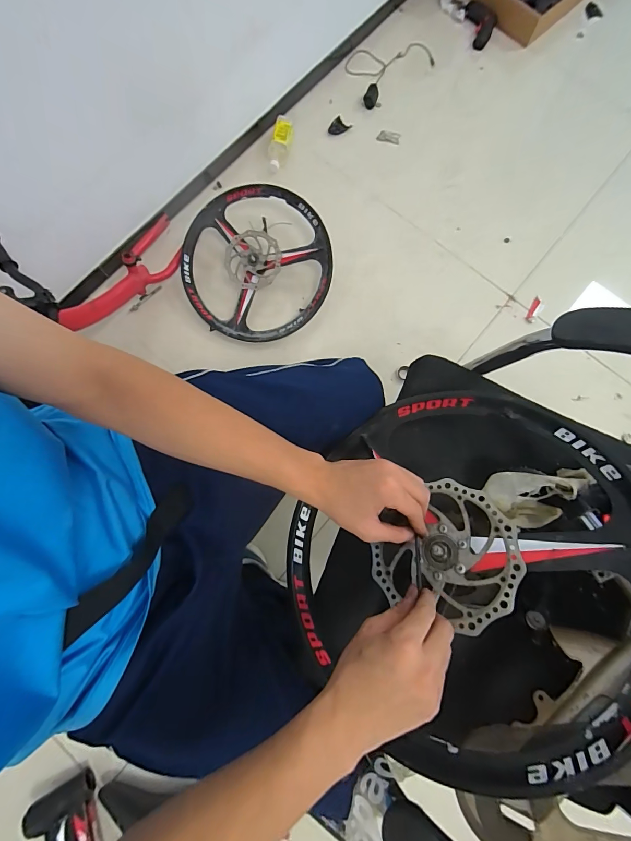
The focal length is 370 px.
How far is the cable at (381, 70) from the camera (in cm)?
122.0
